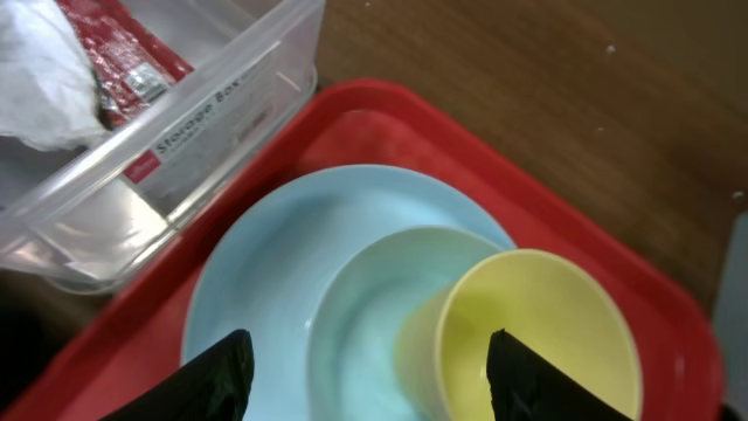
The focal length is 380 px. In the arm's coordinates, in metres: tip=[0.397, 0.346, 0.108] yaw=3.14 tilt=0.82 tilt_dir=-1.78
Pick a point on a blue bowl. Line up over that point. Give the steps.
Blue bowl: at (364, 316)
Going straight down, the gripper lands at: (324, 351)
Error right in the picture ≈ 0.020 m
Error up in the picture ≈ 0.018 m
Picture right, in the arm's axes = (cos(yaw), sin(yaw)) = (cos(3.14), sin(3.14)) = (-1.000, 0.002)
Picture up, in the arm's axes = (-sin(yaw), cos(yaw)) = (-0.002, -1.000)
Move = error right × picture right + error up × picture up = 0.020 × (-1.000, 0.002) + 0.018 × (-0.002, -1.000) = (-0.020, -0.018) m
Goal = tip + move = (0.397, 0.346) + (-0.020, -0.018) = (0.377, 0.328) m
Distance to move = √((-0.020)² + (-0.018)²) = 0.027 m
Lined up to begin with (within 0.02 m)? 0.027 ≥ 0.02, so no
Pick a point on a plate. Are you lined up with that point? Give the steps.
Plate: at (258, 291)
Going straight down, the gripper lands at: (324, 351)
Error right in the picture ≈ -0.036 m
Error up in the picture ≈ 0.029 m
Picture right, in the arm's axes = (cos(yaw), sin(yaw)) = (cos(3.14), sin(3.14)) = (-1.000, 0.002)
Picture up, in the arm's axes = (-sin(yaw), cos(yaw)) = (-0.002, -1.000)
Move = error right × picture right + error up × picture up = -0.036 × (-1.000, 0.002) + 0.029 × (-0.002, -1.000) = (0.036, -0.029) m
Goal = tip + move = (0.397, 0.346) + (0.036, -0.029) = (0.433, 0.317) m
Distance to move = √(0.036² + (-0.029)²) = 0.046 m
Lined up (within 0.02 m)? 0.046 ≥ 0.02, so no
